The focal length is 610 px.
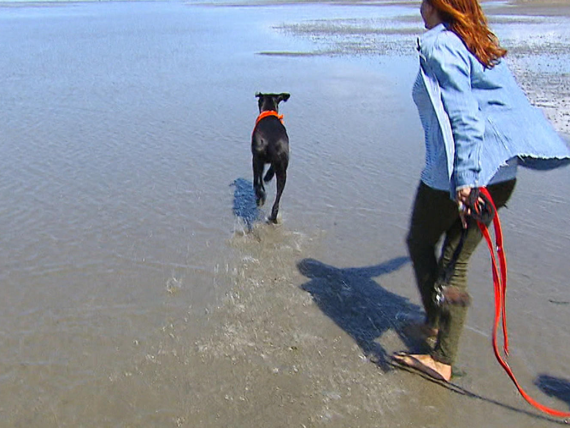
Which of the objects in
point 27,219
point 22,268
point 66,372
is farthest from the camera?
point 27,219

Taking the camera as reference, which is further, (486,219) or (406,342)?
(406,342)

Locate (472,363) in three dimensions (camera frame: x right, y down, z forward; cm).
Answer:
(120, 95, 393)

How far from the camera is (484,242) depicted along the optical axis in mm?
5479

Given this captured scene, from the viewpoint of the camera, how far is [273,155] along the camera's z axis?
6.12m

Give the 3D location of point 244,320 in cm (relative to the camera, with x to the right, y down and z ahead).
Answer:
(-29, 76, 439)

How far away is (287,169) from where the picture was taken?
7.57 m

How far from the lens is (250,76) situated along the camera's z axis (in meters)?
15.1

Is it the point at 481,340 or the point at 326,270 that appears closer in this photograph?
the point at 481,340

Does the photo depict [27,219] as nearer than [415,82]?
No

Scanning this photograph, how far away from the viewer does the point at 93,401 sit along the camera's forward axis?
3516mm

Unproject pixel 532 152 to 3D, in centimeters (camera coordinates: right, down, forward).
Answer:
(131, -33, 321)

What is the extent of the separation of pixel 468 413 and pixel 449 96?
1786 millimetres

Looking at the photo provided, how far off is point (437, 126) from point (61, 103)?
9.90m

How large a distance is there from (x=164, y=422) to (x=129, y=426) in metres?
0.19

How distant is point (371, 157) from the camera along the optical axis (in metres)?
8.18

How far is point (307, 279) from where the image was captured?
5.03 meters

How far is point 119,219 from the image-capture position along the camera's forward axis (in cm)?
603

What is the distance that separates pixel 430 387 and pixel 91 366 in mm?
2089

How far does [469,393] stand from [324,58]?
16.4m

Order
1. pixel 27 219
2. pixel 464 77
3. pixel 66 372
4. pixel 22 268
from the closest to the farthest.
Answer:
1. pixel 464 77
2. pixel 66 372
3. pixel 22 268
4. pixel 27 219

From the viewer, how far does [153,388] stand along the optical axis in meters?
3.63

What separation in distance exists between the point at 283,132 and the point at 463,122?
10.7 feet
